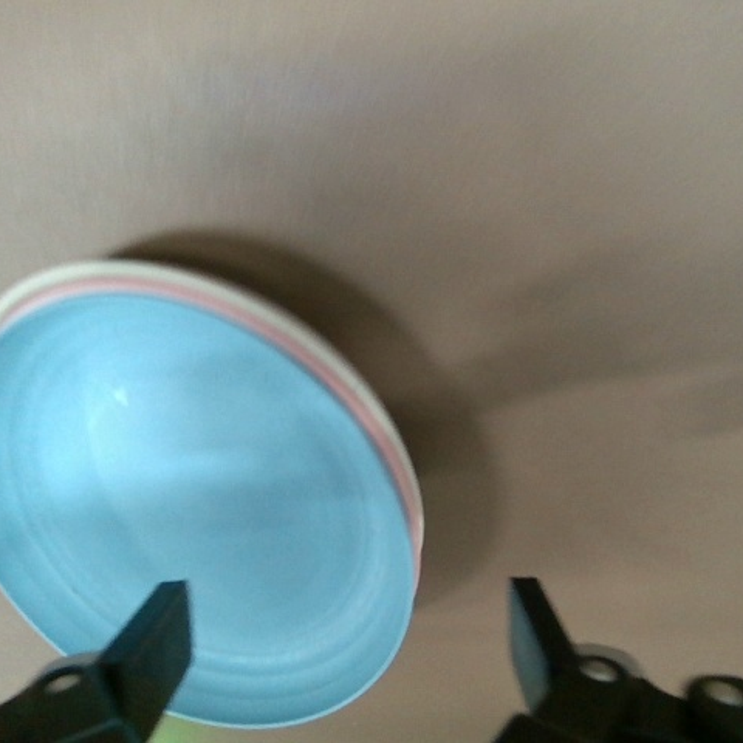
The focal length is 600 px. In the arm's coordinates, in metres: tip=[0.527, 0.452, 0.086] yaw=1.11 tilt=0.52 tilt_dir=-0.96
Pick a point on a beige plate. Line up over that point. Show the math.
Beige plate: pixel (23, 301)
Spot straight below the gripper: (396, 475)
Error right in the image ~ -0.138 m
Error up in the image ~ 0.048 m
Image right, in the arm's axes = (cos(yaw), sin(yaw)) = (cos(1.11), sin(1.11)) = (0.445, 0.896)
Image up, in the arm's axes = (-sin(yaw), cos(yaw)) = (-0.896, 0.445)
Move = error right * image right + error up * image up = -0.138 * (0.445, 0.896) + 0.048 * (-0.896, 0.445) = (-0.104, -0.102) m
New position = tip + move = (0.527, 0.452) + (-0.104, -0.102) = (0.423, 0.350) m
Length of the move = sqrt((-0.104)**2 + (-0.102)**2) = 0.146 m
Lined up to begin with (within 0.02 m)? 0.146 >= 0.02, so no
